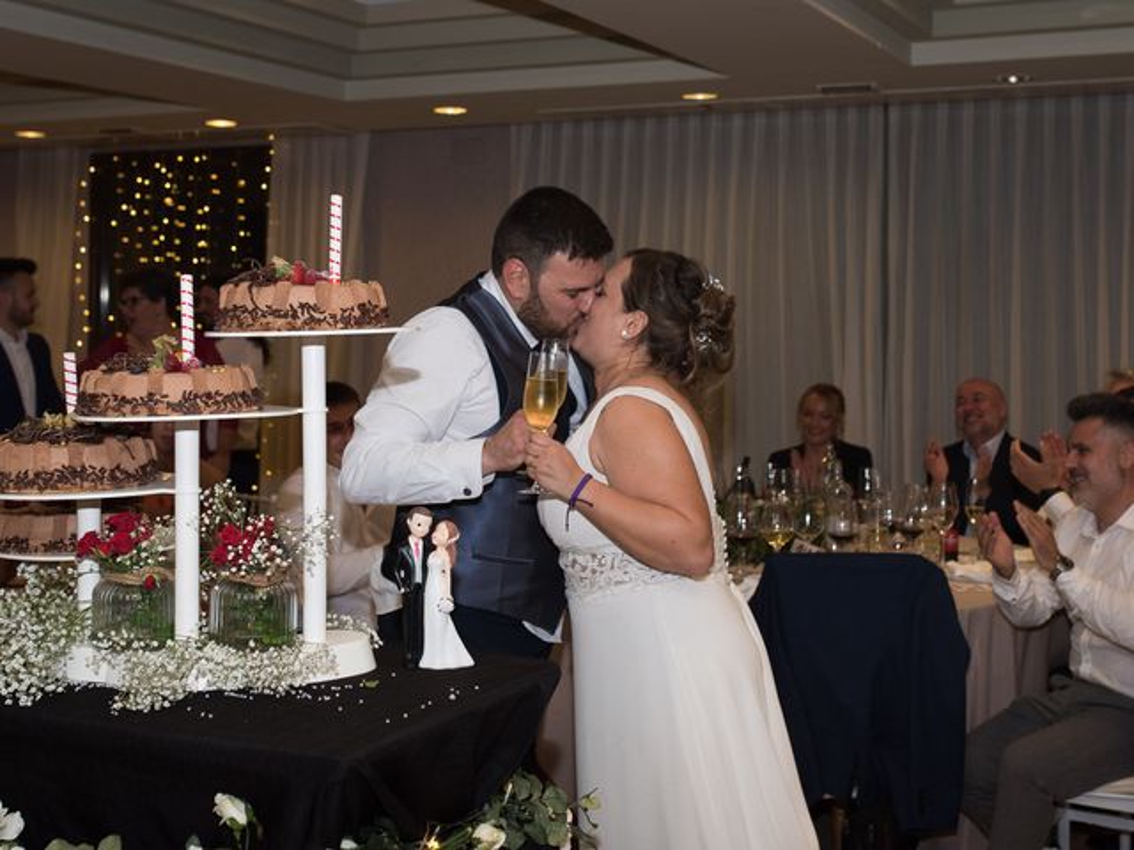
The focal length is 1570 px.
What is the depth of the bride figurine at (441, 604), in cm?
262.5
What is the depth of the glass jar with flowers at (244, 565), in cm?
248.4
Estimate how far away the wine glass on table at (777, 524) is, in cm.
528.9
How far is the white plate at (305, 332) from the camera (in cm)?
252.9
